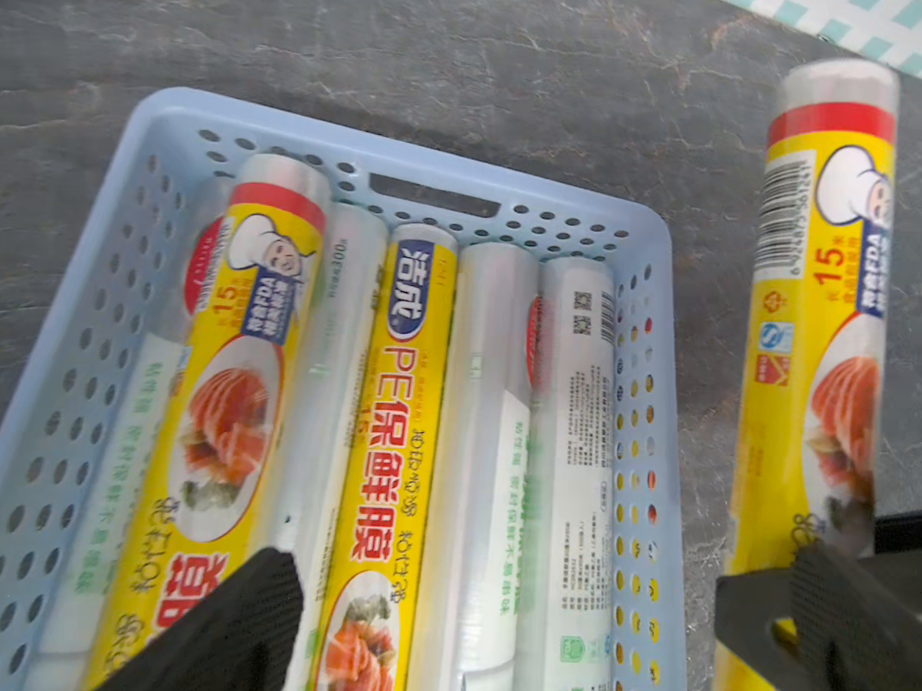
<question>From this vantage point, how far off is the yellow roll at pixel (823,321)? (in inches)</question>
<answer>6.2</answer>
<question>Report the horizontal and vertical correction that brings the gripper in line with the yellow roll at pixel (823,321). (in inches) Use signs: + is right and up.</question>
<answer>(3.4, 0.4)</answer>
<question>How far away does the basket at pixel (34,417) sit from the point where this was shot? (in inches)</question>
<answer>6.8</answer>
<question>Would the gripper have to move left or right to meet the basket at pixel (34,417)?</question>
<answer>left</answer>
